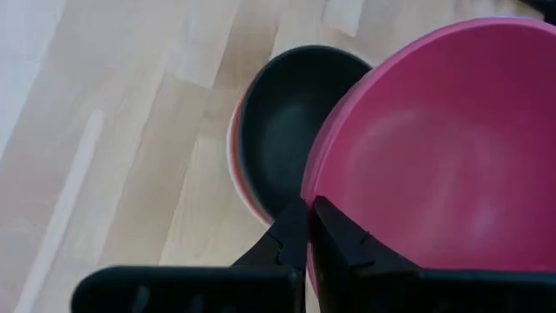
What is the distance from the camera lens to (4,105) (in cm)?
23.4

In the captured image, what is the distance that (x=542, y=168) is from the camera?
0.14 meters

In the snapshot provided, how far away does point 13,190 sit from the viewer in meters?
0.23

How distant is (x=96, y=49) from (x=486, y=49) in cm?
29.3

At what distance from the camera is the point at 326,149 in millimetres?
101

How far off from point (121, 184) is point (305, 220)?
0.756 ft

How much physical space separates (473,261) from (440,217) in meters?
0.03

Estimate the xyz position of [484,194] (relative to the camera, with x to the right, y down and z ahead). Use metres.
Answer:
(0.111, 0.021, 0.151)

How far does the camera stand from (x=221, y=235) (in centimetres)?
28.0

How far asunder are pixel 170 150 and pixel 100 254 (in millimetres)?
107

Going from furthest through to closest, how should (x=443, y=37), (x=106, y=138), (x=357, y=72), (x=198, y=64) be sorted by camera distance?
(x=198, y=64) > (x=106, y=138) > (x=357, y=72) > (x=443, y=37)

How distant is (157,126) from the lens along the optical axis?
0.886 feet

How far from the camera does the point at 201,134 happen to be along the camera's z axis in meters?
0.28

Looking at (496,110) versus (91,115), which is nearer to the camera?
(496,110)

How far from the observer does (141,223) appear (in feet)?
0.85

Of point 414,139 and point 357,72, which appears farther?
point 357,72

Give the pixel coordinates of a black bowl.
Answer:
(291, 121)

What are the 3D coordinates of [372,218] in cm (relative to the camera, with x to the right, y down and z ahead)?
(4.8, 3.2, 14.4)
